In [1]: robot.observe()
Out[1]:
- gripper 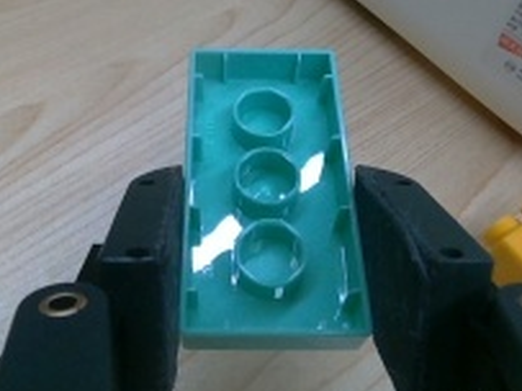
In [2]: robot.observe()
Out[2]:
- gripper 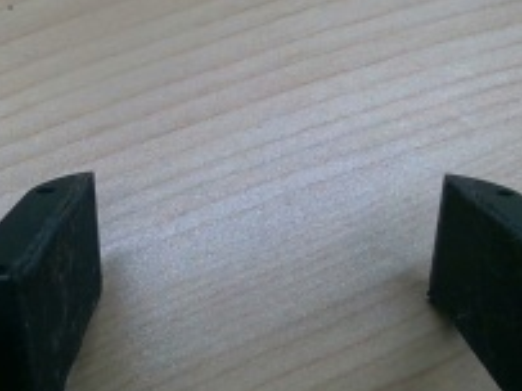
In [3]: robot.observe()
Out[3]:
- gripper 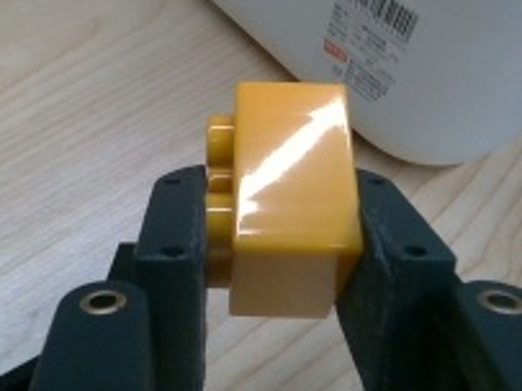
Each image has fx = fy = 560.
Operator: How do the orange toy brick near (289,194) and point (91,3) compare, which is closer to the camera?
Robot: The orange toy brick near (289,194).
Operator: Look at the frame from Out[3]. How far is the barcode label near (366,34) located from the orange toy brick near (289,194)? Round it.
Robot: 10 centimetres.
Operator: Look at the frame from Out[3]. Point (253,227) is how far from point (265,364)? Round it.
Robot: 9 centimetres.
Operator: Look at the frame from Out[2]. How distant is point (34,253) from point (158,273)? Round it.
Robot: 4 centimetres.
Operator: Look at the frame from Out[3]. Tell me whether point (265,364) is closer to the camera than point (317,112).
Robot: No.
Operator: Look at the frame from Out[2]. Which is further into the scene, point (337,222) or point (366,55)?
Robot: Point (366,55).
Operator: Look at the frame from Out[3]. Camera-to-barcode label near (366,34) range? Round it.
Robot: 16 centimetres.
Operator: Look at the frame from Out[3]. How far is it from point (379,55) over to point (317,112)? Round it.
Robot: 9 centimetres.
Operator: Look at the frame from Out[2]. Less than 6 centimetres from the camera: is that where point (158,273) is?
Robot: No.
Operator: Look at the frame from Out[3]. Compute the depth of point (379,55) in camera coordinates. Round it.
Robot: 16 centimetres.
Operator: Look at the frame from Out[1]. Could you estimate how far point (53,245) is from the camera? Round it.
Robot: 15 centimetres.
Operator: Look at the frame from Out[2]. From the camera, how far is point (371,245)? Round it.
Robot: 11 centimetres.
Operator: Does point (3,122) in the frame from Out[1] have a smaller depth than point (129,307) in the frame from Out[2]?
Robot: No.
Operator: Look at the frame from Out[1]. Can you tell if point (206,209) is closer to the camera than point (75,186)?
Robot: Yes.
